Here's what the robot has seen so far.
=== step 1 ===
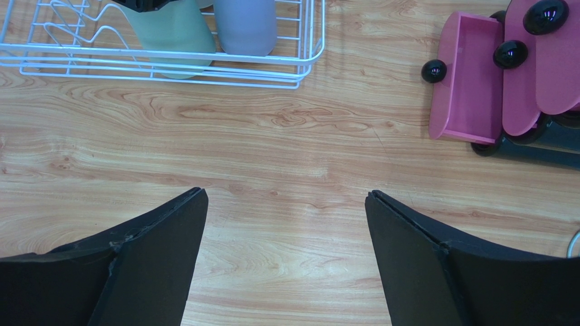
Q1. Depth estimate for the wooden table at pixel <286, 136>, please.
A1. 39.3 cm

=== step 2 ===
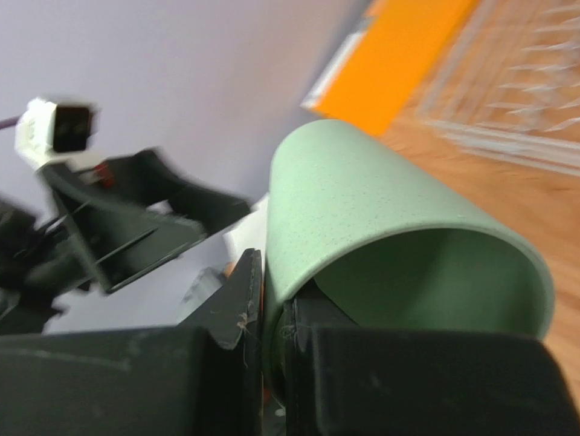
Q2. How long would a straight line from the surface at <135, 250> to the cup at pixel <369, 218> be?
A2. 21.7 cm

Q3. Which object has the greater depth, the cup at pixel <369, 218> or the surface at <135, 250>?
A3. the surface at <135, 250>

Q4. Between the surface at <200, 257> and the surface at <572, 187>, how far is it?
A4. 69.4 cm

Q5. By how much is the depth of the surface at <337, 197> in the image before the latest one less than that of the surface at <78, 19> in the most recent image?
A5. 22.8 cm

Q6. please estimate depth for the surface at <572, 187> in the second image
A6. 44.8 cm

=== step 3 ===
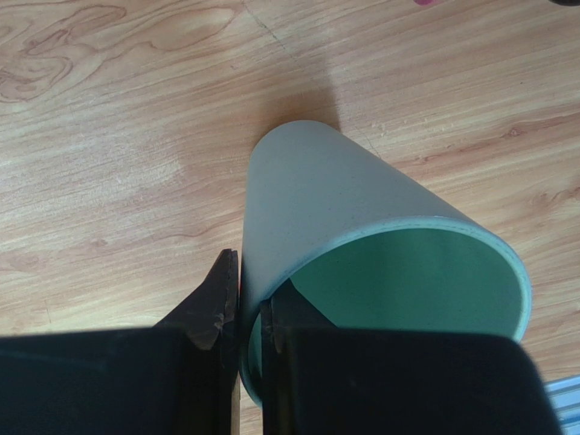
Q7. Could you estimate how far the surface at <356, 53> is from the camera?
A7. 20.7 cm

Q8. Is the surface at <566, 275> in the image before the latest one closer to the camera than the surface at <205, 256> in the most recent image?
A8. nope

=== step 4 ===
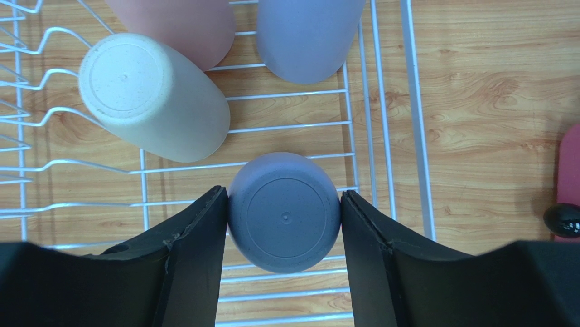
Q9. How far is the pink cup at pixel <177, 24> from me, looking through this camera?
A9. 19.5 cm

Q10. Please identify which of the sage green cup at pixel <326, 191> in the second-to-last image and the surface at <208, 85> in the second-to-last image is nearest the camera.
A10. the sage green cup at pixel <326, 191> in the second-to-last image

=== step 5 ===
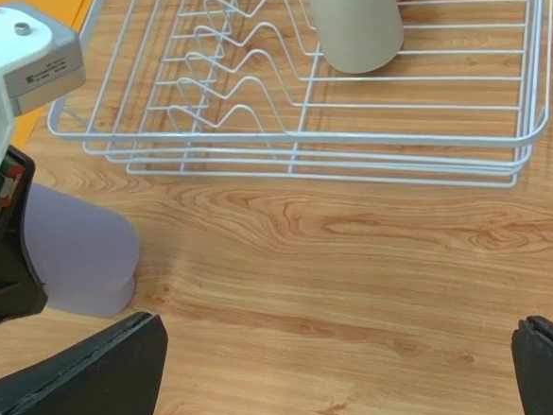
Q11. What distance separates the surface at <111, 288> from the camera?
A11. 47.2 cm

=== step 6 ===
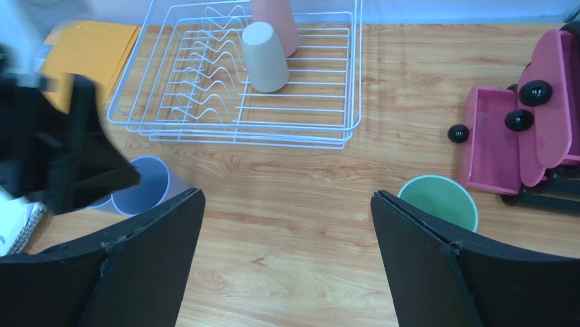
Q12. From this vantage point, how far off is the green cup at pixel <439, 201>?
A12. 38.3 cm

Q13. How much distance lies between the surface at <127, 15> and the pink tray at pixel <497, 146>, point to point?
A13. 84.2 cm

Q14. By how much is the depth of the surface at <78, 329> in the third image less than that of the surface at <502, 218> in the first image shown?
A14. 11.5 cm

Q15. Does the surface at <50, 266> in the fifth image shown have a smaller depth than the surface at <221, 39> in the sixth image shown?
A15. yep

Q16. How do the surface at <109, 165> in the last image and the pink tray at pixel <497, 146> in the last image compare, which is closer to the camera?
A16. the surface at <109, 165> in the last image

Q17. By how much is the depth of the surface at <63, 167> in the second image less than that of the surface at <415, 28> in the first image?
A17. 16.0 cm

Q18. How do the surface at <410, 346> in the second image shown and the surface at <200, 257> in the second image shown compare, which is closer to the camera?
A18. the surface at <410, 346> in the second image shown

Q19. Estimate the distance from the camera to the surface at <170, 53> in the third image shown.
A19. 19.0 cm

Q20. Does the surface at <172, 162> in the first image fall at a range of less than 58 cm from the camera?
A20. yep

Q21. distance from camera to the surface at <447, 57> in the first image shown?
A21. 37.9 cm

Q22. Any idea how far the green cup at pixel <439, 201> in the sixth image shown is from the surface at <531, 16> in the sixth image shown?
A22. 47.0 cm

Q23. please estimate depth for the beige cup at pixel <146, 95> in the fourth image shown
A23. 15.6 cm

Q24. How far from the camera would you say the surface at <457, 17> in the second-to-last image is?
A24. 58.2 cm

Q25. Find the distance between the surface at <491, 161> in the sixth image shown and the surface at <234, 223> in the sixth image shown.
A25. 42.3 cm

